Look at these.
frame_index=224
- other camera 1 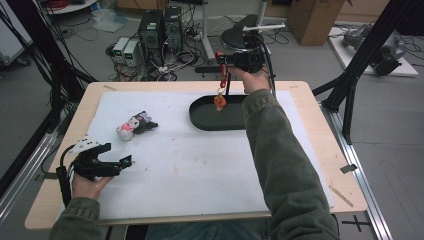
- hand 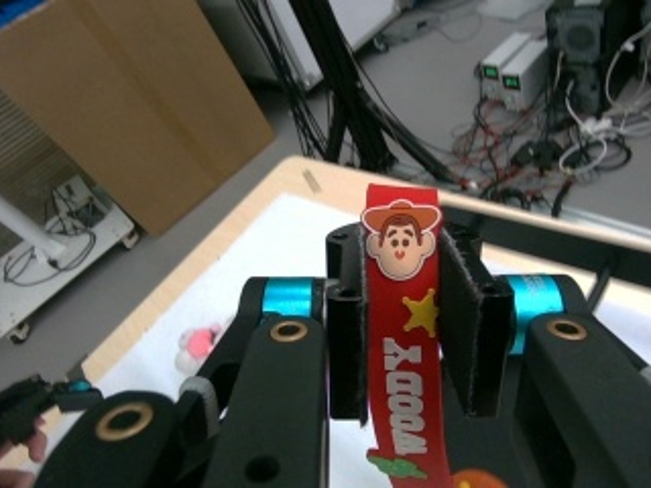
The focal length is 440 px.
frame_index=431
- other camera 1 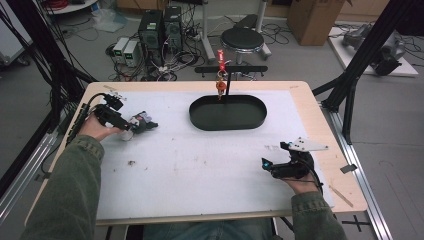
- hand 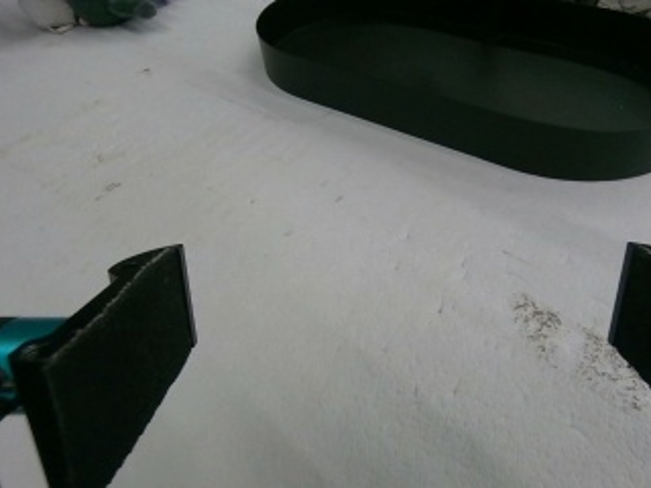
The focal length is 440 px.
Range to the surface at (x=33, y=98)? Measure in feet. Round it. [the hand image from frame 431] It's roughly 1 ft from the lens.
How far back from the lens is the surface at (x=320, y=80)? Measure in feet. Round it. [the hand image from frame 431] I'd estimate 1 ft.
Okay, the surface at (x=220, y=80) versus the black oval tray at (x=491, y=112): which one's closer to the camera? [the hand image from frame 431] The black oval tray at (x=491, y=112), by the look of it.
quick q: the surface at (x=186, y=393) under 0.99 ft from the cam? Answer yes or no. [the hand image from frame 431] Yes.
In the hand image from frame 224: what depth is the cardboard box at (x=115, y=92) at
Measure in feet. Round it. Depth: 5 ft.
